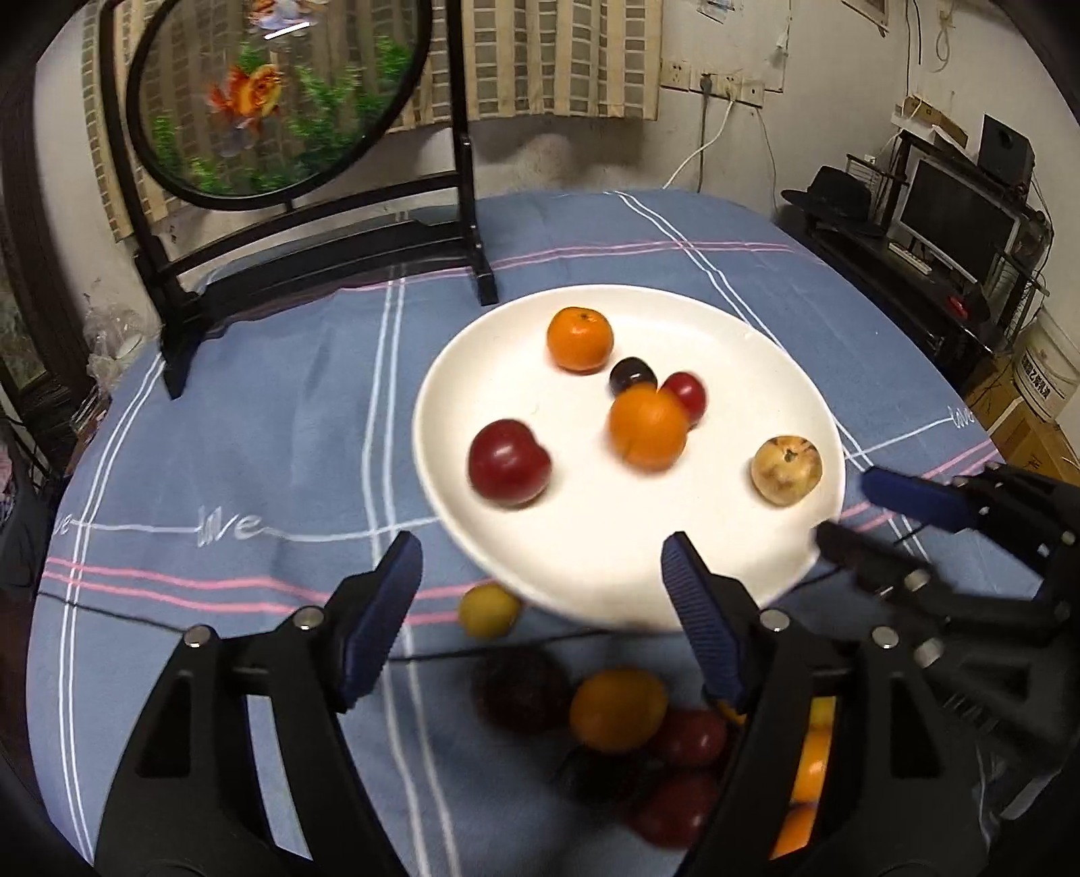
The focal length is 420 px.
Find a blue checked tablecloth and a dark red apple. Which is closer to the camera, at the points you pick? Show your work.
Blue checked tablecloth: at (237, 419), depth ≈ 26.2 cm
Dark red apple: at (508, 463), depth ≈ 19.0 cm
Comparison: 19.0 < 26.2
Answer: dark red apple
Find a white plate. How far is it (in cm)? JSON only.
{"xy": [743, 540], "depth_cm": 19.7}
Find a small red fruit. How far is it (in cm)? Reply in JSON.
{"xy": [687, 395], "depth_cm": 22.6}
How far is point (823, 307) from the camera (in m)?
0.334
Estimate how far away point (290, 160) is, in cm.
26.2
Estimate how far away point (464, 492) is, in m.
0.203
